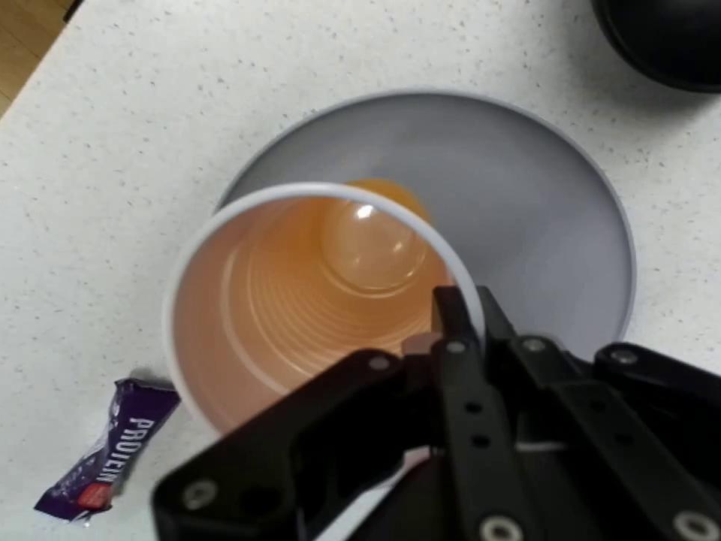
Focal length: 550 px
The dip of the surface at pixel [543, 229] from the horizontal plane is 1 degree.
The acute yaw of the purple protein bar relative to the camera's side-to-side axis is 54 degrees.
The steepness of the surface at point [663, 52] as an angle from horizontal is 52 degrees.
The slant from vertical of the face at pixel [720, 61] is 30 degrees.
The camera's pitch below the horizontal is 63 degrees.
